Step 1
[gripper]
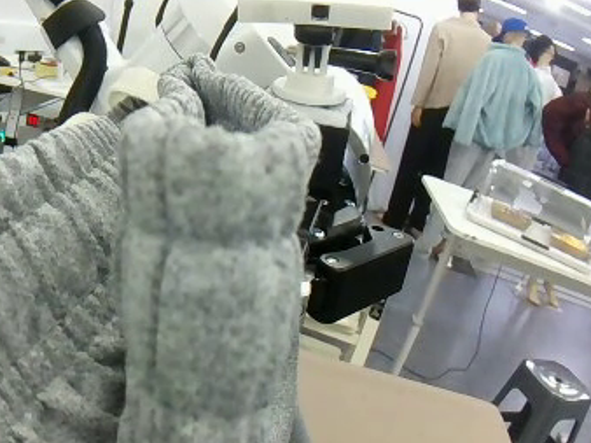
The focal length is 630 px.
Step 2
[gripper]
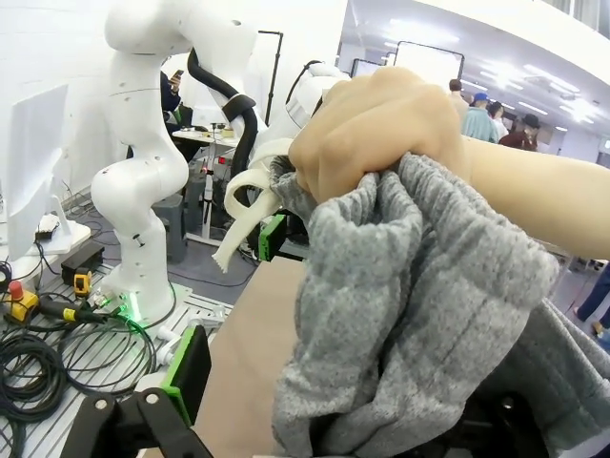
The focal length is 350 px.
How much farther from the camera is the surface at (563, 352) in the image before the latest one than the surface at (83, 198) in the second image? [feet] 2.1
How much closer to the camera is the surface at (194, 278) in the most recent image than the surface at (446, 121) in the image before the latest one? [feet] 5.4
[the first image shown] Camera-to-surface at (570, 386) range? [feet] 6.9
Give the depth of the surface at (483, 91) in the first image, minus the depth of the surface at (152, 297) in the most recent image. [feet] 9.5
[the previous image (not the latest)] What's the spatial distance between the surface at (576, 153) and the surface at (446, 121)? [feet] 2.8
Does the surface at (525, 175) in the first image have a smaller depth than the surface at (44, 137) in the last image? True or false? False.
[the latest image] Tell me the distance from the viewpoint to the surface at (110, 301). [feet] 2.4
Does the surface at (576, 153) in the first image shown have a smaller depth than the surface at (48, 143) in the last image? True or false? False.
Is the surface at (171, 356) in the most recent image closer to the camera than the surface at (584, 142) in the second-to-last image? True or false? True.
